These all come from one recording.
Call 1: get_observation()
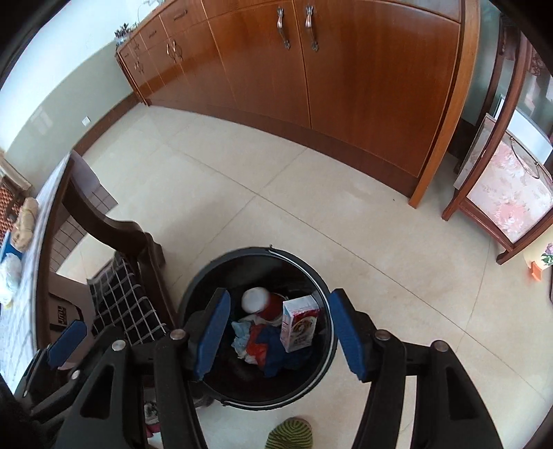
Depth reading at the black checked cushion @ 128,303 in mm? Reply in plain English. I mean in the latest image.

The distance from the camera to the black checked cushion @ 128,303 is 447 mm.

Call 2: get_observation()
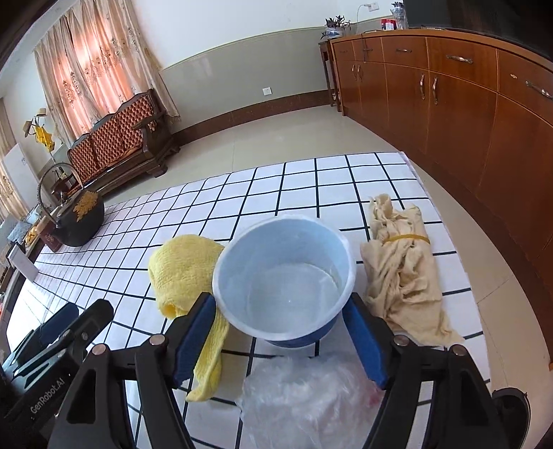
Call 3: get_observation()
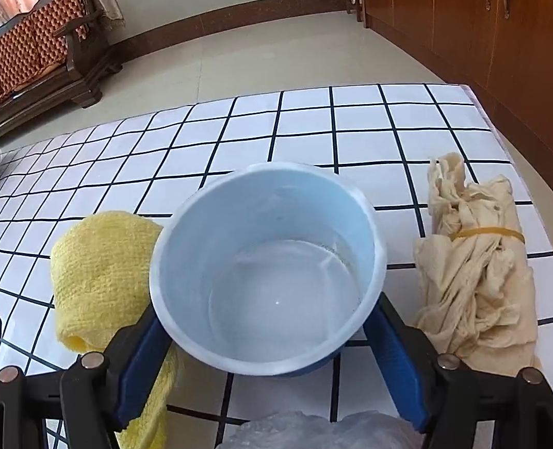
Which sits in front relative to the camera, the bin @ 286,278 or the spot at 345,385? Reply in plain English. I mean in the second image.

Of the bin @ 286,278 and the spot at 345,385, the shallower in depth is the spot at 345,385.

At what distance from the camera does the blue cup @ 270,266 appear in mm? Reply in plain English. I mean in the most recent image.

The camera is separated from the blue cup @ 270,266 by 136 mm.

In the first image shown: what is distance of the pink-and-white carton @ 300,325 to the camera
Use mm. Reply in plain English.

The pink-and-white carton @ 300,325 lies at roughly 319 mm from the camera.

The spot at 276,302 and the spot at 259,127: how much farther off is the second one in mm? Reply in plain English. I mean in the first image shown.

Seen from the camera, the spot at 259,127 lies further off than the spot at 276,302 by about 453 mm.

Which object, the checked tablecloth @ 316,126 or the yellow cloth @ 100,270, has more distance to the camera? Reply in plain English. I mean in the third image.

Checking the checked tablecloth @ 316,126 against the yellow cloth @ 100,270, the farther from the camera turns out to be the checked tablecloth.

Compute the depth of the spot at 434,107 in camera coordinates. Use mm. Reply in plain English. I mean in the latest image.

The spot at 434,107 lies at roughly 224 mm from the camera.

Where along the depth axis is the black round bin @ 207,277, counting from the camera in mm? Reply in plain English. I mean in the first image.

The z-distance from the camera to the black round bin @ 207,277 is 324 mm.

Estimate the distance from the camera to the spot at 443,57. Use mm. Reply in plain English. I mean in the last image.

The scene depth at the spot at 443,57 is 1028 mm.

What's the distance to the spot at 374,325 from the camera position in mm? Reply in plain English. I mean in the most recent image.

The photo places the spot at 374,325 at a depth of 98 mm.

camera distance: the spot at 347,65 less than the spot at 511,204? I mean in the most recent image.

No

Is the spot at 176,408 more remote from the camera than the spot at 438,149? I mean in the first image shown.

No

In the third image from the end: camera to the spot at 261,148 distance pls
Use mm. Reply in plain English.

The camera sees the spot at 261,148 at a depth of 793 mm.

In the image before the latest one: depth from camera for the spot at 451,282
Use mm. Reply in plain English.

Judging by eye, the spot at 451,282 is 125 mm from the camera.

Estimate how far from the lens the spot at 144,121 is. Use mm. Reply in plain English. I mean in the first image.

Seen from the camera, the spot at 144,121 lies at a depth of 1314 mm.

